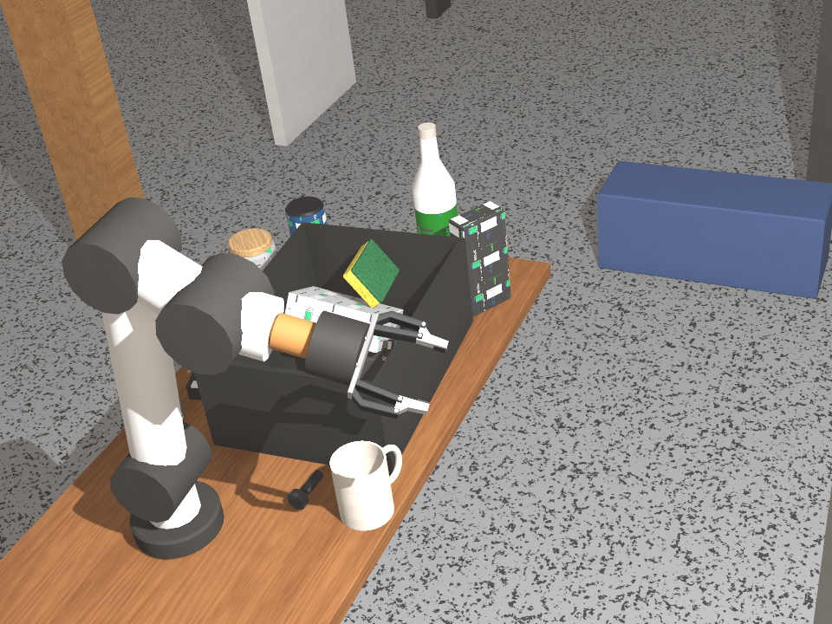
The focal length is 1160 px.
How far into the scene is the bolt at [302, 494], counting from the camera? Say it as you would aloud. One hundred sixty-seven centimetres.
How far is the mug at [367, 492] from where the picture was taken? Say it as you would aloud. One hundred fifty-nine centimetres.
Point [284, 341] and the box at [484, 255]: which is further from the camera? The box at [484, 255].
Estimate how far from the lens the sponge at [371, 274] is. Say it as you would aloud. One hundred eighty-six centimetres.
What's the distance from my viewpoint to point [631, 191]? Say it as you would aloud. Three hundred nine centimetres.
